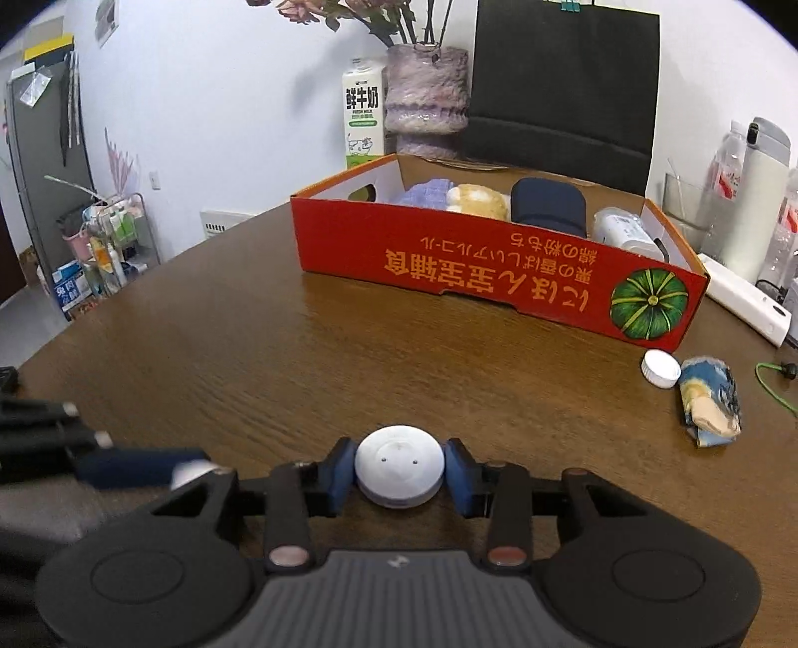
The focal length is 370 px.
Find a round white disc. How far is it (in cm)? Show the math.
Position in the image: (399, 466)
Edge pixels: (399, 424), (399, 509)
Size in the image = 509 - 424 = 85 px
True size ≈ 3.6 cm
Distance = focal length · true size / size in the image = 370 · 3.6 / 85 = 15.7 cm
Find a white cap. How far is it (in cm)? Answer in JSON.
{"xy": [661, 368], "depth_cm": 20.4}
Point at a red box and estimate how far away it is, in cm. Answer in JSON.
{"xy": [499, 279], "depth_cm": 25.3}
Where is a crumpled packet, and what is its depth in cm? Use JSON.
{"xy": [711, 402], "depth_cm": 16.9}
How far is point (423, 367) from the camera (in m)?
0.223
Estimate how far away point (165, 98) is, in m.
0.862
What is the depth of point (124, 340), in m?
0.256
